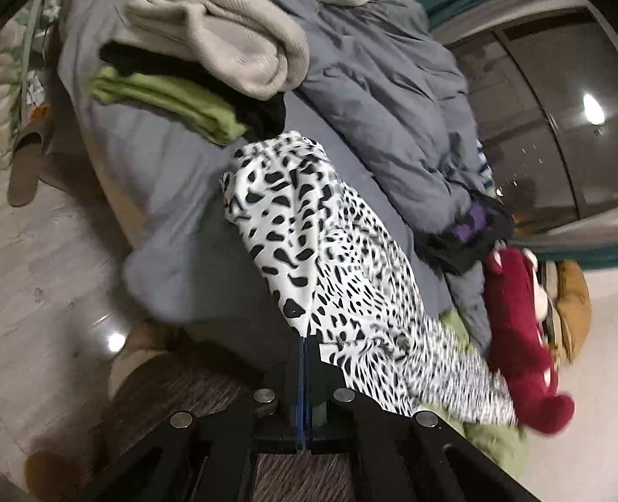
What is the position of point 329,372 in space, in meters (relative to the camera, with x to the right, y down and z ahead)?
(0.008, 0.044, 0.090)

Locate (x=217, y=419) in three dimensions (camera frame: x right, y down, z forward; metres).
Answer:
(-0.026, 0.048, 0.061)

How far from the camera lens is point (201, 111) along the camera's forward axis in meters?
0.223

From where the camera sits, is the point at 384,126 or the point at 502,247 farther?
the point at 502,247

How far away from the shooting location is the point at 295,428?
0.209 ft

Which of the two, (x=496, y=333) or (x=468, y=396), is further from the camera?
(x=496, y=333)

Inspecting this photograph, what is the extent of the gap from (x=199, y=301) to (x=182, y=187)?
0.368ft

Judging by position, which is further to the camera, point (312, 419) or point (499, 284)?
point (499, 284)

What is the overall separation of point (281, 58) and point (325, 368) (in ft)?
0.862

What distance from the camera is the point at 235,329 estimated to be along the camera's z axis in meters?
0.239

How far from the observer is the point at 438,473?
39 millimetres

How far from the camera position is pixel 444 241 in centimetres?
55.5

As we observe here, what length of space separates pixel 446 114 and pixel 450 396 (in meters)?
0.769

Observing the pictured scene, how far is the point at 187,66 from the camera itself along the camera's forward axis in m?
0.200

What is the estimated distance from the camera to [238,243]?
24.8 cm

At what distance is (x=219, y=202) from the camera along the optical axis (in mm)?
249

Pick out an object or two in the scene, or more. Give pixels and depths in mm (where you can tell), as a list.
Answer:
- grey bed sheet [169, 160]: 228 mm
- cream knit [220, 37]
